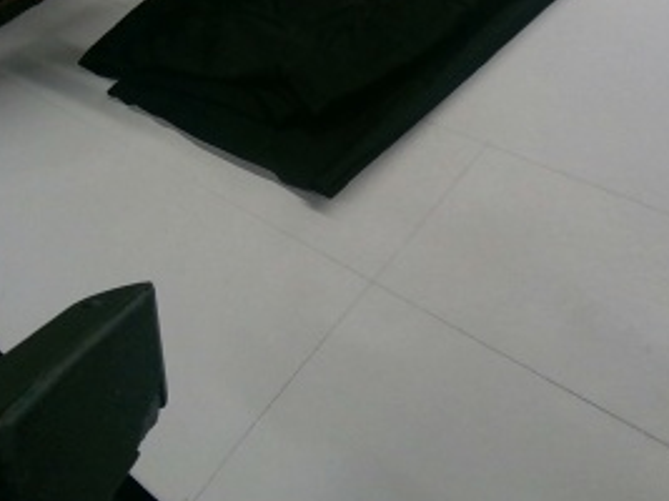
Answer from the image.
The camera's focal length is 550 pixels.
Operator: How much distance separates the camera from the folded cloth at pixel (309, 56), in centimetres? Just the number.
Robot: 28.3
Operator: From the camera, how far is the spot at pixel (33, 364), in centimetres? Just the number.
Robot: 6.8
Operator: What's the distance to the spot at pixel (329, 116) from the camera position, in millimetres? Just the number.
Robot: 268
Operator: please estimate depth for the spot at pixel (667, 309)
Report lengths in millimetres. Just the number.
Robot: 193
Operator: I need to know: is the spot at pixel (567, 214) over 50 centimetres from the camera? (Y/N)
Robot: N
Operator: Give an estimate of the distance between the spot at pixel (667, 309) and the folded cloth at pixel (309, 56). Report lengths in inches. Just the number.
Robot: 8.0
